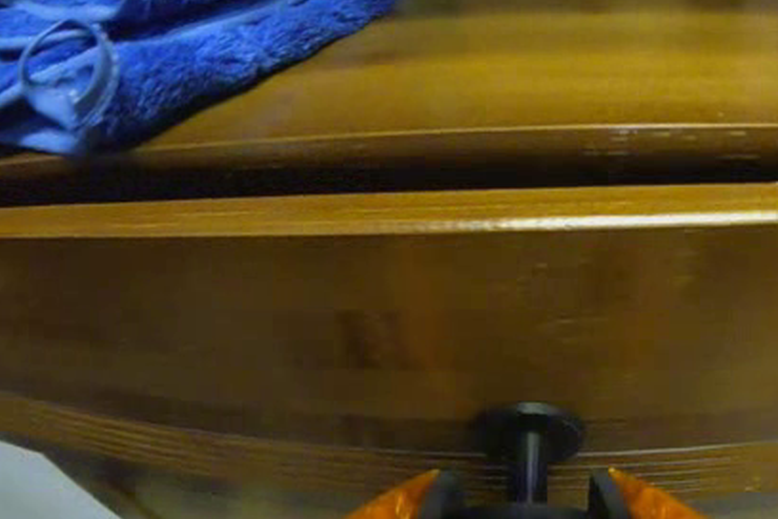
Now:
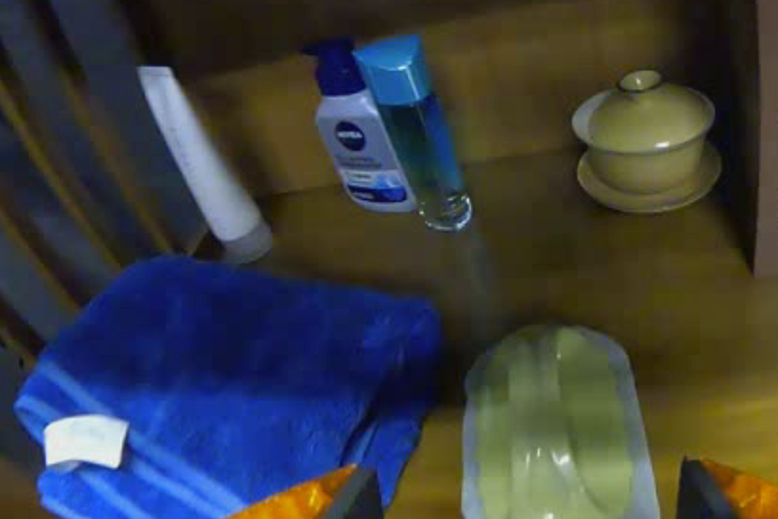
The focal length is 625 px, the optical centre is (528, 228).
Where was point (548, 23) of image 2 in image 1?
out of view
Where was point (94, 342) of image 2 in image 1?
out of view
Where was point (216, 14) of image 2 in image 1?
out of view
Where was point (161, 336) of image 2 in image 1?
out of view
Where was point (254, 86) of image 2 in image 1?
out of view
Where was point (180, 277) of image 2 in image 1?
out of view
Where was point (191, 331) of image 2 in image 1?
out of view
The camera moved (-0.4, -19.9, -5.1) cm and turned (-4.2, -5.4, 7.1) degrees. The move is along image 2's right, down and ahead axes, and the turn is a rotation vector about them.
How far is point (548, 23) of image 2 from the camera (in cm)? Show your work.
Match in image 1: out of view, so can't triangulate
Depth ≈ 38.0 cm
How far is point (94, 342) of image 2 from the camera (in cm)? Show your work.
Match in image 1: out of view, so can't triangulate
Depth ≈ 24.5 cm
